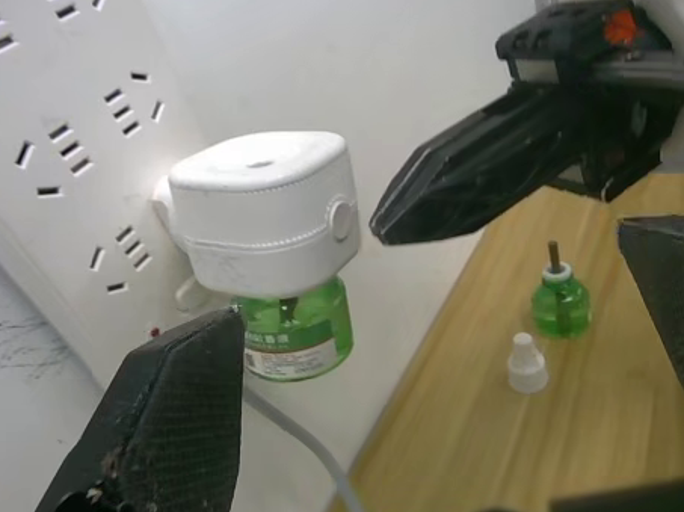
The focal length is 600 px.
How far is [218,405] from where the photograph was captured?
0.300ft

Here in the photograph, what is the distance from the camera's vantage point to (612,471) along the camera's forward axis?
37.2 centimetres

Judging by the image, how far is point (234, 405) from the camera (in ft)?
0.321

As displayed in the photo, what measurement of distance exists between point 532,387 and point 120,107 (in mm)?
351

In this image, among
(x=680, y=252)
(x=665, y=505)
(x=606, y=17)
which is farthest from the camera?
(x=606, y=17)

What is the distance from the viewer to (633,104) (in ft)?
0.616

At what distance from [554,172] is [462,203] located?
0.123 ft

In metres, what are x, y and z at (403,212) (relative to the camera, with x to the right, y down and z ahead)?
(0.018, -0.013, 0.172)

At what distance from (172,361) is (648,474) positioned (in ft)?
1.242

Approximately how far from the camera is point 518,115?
0.186 metres

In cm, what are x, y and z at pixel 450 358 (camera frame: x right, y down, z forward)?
(9.0, 8.4, 48.5)

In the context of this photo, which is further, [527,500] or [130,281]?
[527,500]

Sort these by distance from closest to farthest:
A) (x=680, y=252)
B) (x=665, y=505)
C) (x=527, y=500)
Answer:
(x=665, y=505), (x=680, y=252), (x=527, y=500)

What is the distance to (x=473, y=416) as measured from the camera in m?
0.431

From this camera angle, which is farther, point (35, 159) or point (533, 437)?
point (533, 437)

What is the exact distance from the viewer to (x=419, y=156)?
7.35 inches

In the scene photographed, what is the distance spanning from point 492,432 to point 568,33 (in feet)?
1.011

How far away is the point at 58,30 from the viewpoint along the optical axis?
0.665 feet

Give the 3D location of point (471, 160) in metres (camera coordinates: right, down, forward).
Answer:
(0.039, -0.029, 0.177)

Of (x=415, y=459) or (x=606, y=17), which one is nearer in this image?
(x=606, y=17)

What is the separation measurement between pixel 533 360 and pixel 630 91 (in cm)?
30.2

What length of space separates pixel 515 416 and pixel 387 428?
94 mm

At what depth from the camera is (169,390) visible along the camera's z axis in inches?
3.09
